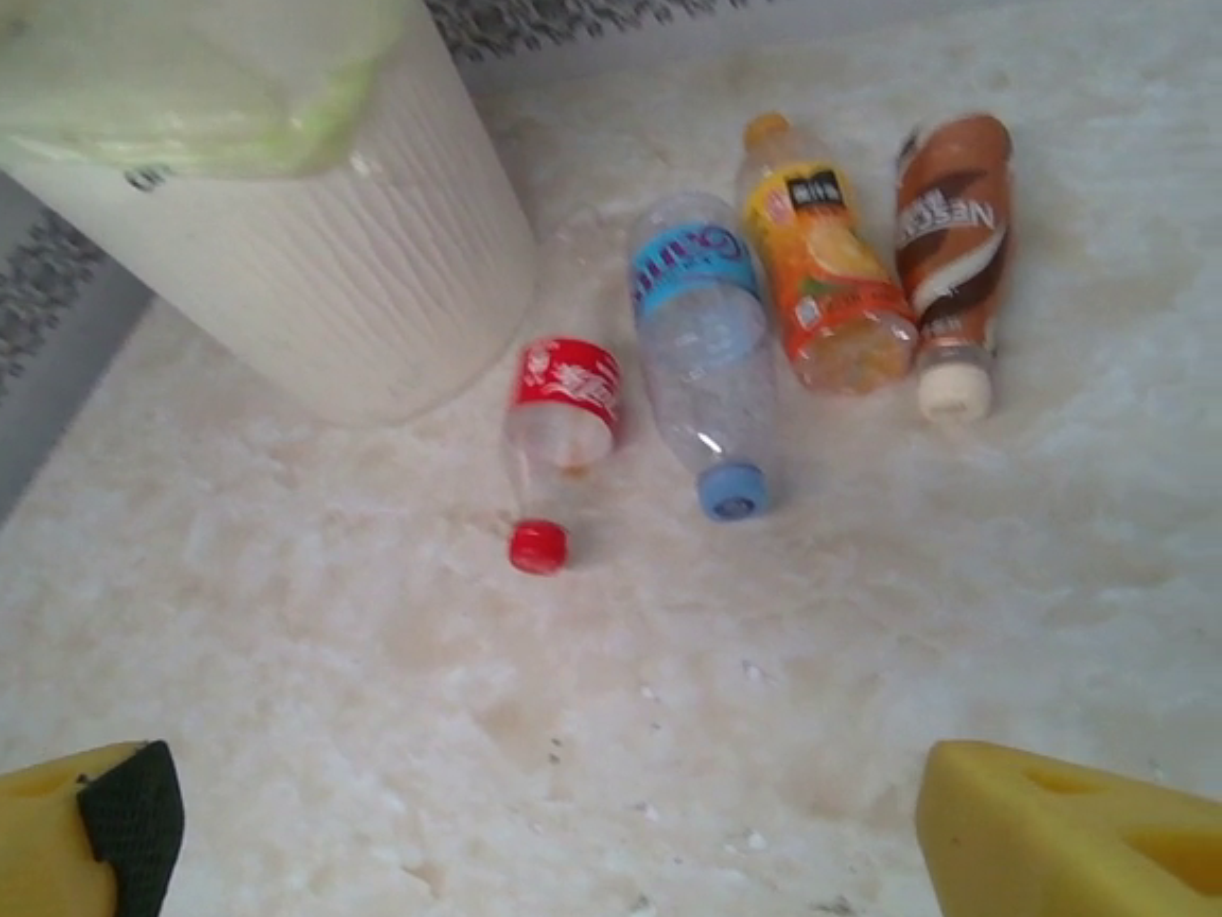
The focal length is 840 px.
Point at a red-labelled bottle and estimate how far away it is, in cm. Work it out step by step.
Position in the image: (565, 404)
Opposite edges: (525, 572), (581, 341)
Apparent span = sqrt((581 - 525)^2 + (572 - 341)^2) = 238 px
Actual span: about 13.3 cm
Distance = focal length * actual span / apparent span = 840 * 13.3 / 238 = 46.9 cm
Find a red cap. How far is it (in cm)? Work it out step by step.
Position in the image: (535, 542)
Opposite edges: (510, 547), (567, 547)
Apparent span = 567 - 510 = 57 px
Actual span: about 3.0 cm
Distance = focal length * actual span / apparent span = 840 * 3.0 / 57 = 44.2 cm
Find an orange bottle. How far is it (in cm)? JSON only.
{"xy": [847, 325], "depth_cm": 39.9}
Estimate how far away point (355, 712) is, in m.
0.47
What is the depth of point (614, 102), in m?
0.68
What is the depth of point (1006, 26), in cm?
54.0
